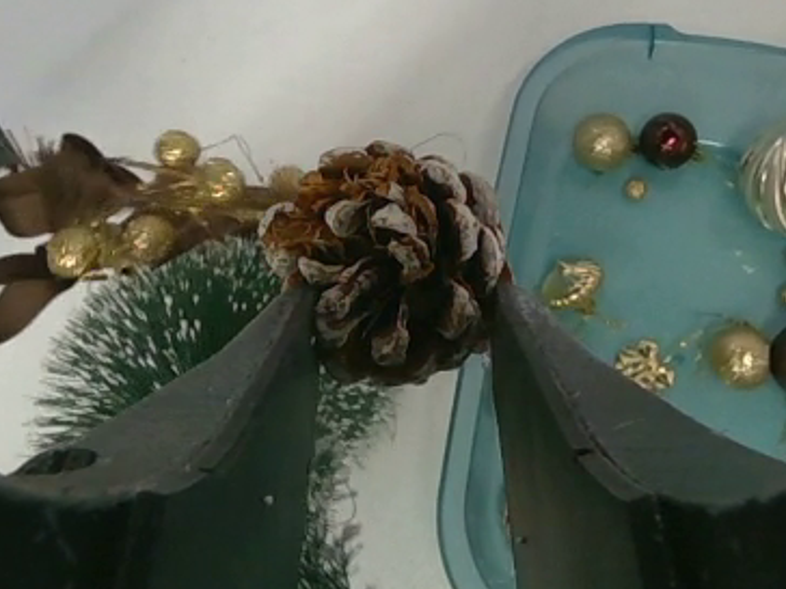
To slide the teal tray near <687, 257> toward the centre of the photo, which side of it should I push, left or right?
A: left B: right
B: right
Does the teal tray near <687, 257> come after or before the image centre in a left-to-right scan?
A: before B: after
B: after
